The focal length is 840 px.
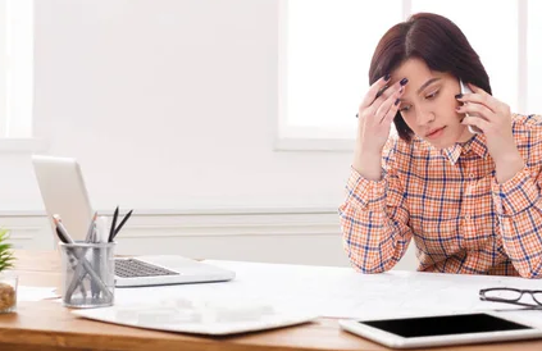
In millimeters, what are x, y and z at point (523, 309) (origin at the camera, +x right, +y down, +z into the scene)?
(363, 193, 1191)

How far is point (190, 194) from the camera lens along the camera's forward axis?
2734mm

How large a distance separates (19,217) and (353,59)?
4.19ft

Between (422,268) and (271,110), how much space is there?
1.06m

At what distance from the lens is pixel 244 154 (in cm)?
275

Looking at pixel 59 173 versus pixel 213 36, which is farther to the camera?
pixel 213 36

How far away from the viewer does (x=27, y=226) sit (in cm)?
258

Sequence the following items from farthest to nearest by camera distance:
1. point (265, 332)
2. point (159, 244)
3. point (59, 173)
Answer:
1. point (159, 244)
2. point (59, 173)
3. point (265, 332)

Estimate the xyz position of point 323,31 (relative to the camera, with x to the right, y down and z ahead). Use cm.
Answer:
(19, -52, 301)

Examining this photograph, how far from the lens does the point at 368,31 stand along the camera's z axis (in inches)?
120

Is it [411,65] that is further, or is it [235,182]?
[235,182]

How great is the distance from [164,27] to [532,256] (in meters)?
1.50

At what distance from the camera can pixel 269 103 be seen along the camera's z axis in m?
2.75

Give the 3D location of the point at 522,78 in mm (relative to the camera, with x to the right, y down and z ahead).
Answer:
(938, -361, 3086)

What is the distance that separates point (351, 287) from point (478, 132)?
1.59ft

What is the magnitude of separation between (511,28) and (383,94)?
159 centimetres

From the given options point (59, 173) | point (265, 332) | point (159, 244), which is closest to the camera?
point (265, 332)

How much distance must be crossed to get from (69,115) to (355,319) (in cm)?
172

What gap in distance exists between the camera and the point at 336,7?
302 cm

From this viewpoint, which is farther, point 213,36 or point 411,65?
point 213,36

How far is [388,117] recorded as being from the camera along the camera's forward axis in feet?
5.59

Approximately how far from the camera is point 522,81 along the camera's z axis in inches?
122

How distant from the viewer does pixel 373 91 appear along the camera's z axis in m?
1.72
